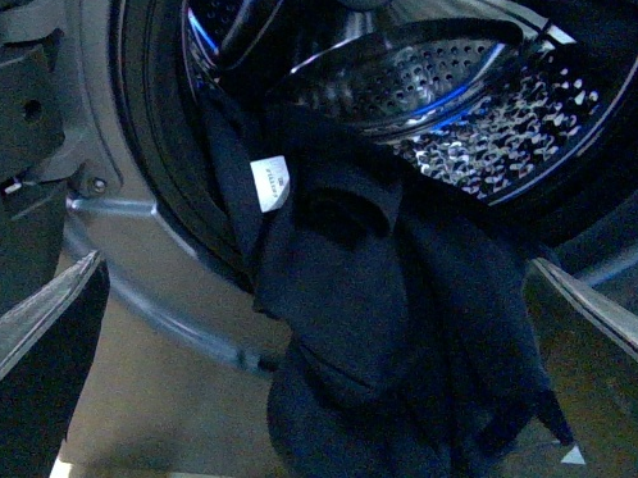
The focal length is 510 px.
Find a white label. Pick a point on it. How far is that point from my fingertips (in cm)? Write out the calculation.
Where the fingertips would meet: at (315, 270), depth ≈ 10.2 cm
White label: at (268, 183), depth ≈ 35.6 cm
Forward = object depth − fingertip depth = 35.6 − 10.2 = 25.4 cm
Right of the fingertips ≈ -0.7 cm
Down from the fingertips ≈ -1.4 cm
Total distance = √(forward² + right² + down²) = √(25.4² + (-0.7)² + (-1.4)²) = 25.4 cm
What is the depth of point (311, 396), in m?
0.33
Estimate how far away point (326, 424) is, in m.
0.33
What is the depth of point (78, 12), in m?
0.27
